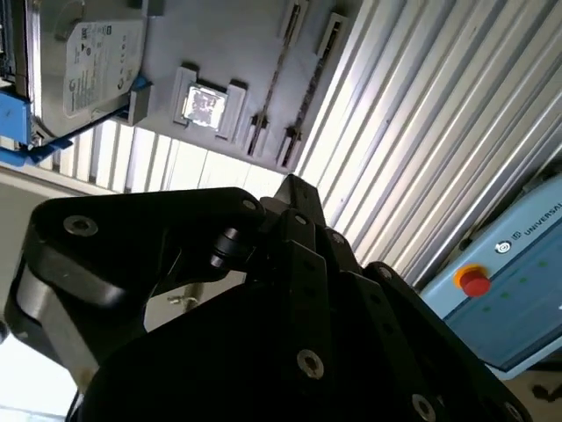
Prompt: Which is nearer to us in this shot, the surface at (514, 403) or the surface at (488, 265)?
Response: surface at (514, 403)

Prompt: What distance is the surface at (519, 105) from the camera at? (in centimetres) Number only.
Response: 33.6

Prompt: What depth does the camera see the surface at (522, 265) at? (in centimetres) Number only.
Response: 39.2

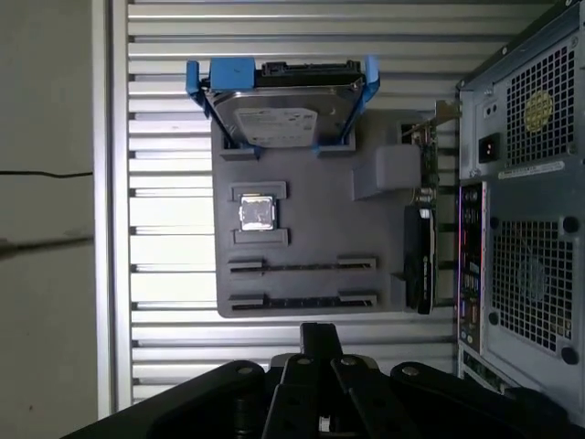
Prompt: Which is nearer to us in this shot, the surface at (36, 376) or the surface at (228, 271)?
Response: surface at (228, 271)

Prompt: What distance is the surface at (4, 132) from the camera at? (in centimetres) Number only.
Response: 116.3

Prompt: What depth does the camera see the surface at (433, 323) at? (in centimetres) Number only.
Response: 37.6

